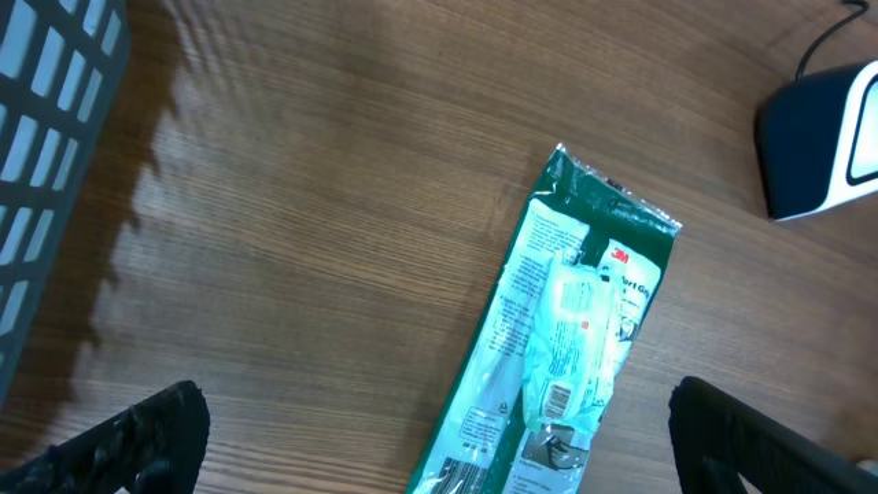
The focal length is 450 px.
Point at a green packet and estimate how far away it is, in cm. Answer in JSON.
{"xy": [489, 454], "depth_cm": 31.4}
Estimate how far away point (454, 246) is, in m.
0.323
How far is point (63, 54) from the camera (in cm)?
18.3
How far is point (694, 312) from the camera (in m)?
0.383
